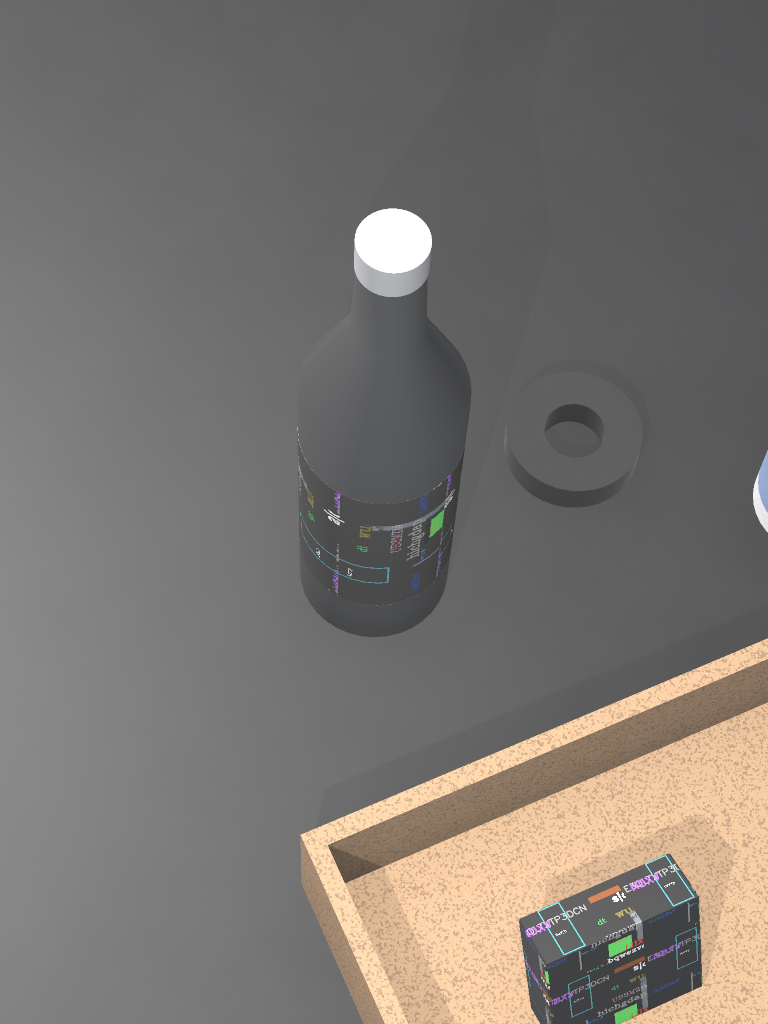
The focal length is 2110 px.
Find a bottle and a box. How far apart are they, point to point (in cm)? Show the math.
Bottle: at (381, 442), depth ≈ 89.4 cm
Box: at (614, 947), depth ≈ 93.1 cm
Difference in the image plane ≈ 24.4 cm
Depth difference = 93.1 - 89.4 = 3.7 cm
Distance = √(difference in the image plane² + depth difference²) = √(24.4² + 3.7²) = 24.7 cm
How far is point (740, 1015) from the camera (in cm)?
98.5
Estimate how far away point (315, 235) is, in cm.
117.6
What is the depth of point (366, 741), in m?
1.043
